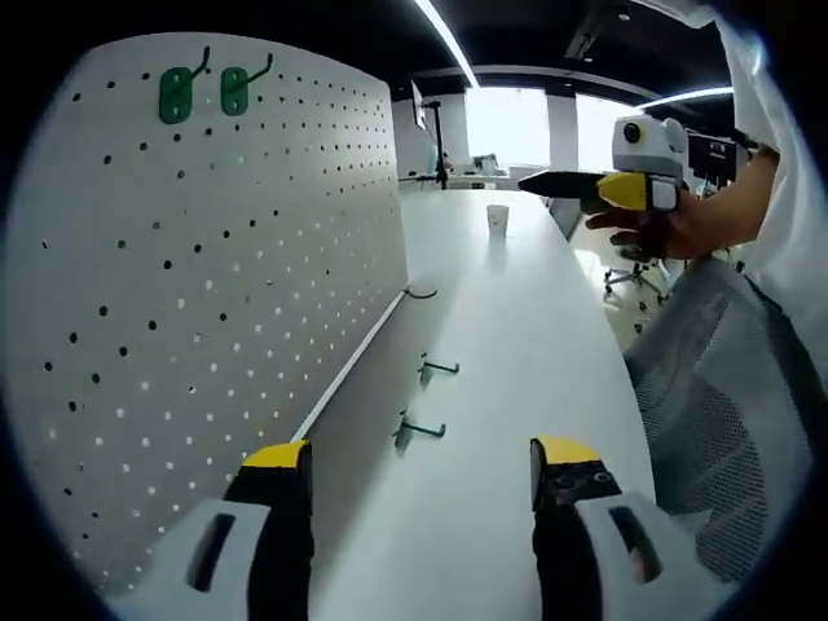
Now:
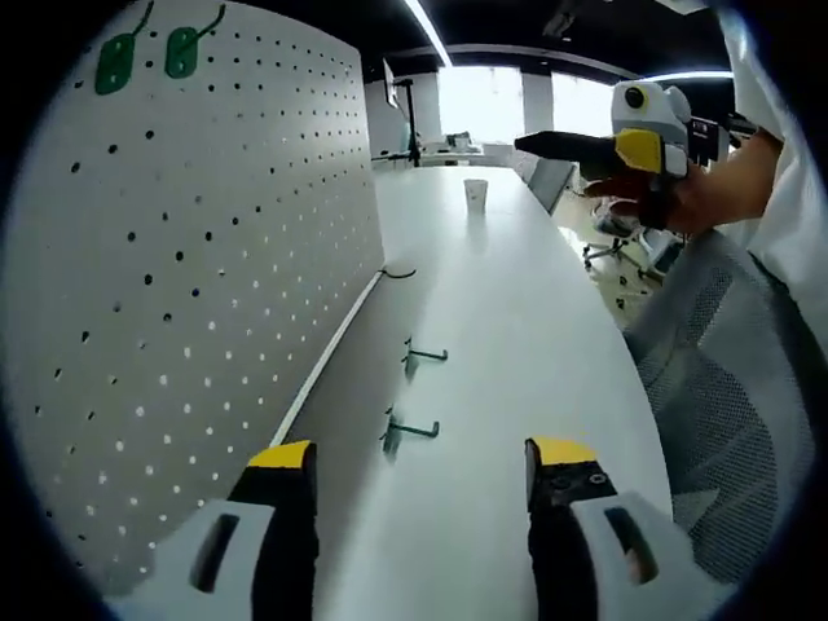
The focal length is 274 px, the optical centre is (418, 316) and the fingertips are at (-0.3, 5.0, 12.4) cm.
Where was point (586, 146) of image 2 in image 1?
[586, 183]
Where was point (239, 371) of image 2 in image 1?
[259, 387]
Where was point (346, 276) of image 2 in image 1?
[370, 295]
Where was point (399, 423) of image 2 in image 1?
[411, 423]
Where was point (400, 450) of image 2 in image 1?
[410, 448]
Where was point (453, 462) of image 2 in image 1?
[460, 463]
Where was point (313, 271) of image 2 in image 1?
[337, 295]
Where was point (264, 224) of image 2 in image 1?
[303, 246]
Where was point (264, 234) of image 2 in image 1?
[303, 255]
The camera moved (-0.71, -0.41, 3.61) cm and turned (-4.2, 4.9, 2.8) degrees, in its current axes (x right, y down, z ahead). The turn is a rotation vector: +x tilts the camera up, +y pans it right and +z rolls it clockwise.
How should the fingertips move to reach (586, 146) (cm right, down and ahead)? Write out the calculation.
Same point in image 1: (586, 183)
Lens distortion: too large to triangulate
Depth ≈ 15.7 cm
Right of the camera ≈ 13.5 cm
Down from the camera ≈ -13.6 cm
From the fingertips = (right, down, depth) - fingertips = (13.5, -13.6, 15.7) - (-0.3, 5.0, 12.4) = (13.8, -18.6, 3.3) cm
Between the fingers? no
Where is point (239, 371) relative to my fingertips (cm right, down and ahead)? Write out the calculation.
Same point in image 1: (259, 387)
Lens distortion: too large to triangulate
Depth ≈ 16.8 cm
Right of the camera ≈ -13.1 cm
Down from the camera ≈ 4.1 cm
From the fingertips = (right, down, depth) - fingertips = (-13.1, 4.1, 16.8) - (-0.3, 5.0, 12.4) = (-12.8, -0.9, 4.4) cm
Between the fingers? no
